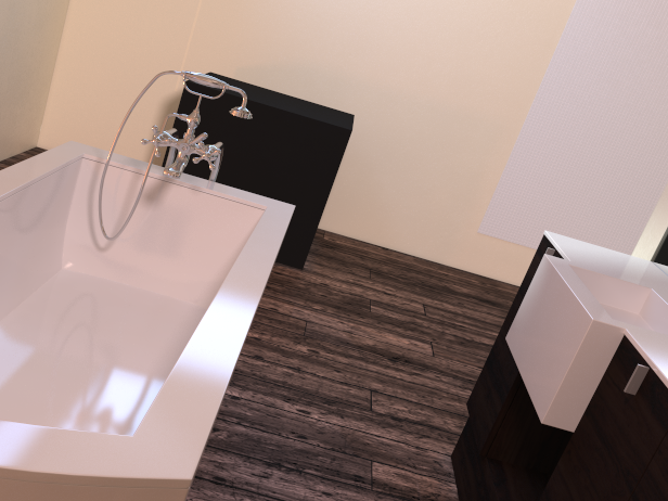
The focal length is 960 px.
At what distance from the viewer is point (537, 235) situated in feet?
20.3

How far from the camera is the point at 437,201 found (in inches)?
242

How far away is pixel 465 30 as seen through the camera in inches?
232

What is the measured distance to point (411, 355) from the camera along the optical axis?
4.29m

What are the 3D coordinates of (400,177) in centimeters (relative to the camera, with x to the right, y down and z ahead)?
(42, -45, 611)

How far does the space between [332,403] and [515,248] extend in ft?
9.90

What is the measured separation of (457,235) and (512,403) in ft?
11.2

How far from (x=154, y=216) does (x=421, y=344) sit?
1.72 meters

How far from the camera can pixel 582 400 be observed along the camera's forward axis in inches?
85.0

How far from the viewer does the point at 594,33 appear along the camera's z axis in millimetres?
5854

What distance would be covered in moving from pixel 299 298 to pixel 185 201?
59.5 inches

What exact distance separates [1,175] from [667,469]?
185cm

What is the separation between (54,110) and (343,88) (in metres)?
1.80

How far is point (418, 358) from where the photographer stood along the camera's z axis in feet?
14.0

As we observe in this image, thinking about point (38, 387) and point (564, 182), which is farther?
point (564, 182)

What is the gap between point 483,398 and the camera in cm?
309

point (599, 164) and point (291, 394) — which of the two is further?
point (599, 164)

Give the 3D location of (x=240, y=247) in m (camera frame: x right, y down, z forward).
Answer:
(-0.31, -0.01, 3.21)

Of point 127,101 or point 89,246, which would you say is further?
point 127,101

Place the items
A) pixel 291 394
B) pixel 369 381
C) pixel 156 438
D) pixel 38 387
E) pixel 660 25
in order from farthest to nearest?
1. pixel 660 25
2. pixel 369 381
3. pixel 291 394
4. pixel 38 387
5. pixel 156 438

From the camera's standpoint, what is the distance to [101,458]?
1318 mm

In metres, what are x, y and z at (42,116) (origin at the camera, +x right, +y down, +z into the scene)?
(-1.81, -0.83, 6.07)

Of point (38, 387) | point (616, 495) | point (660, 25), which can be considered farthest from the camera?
point (660, 25)
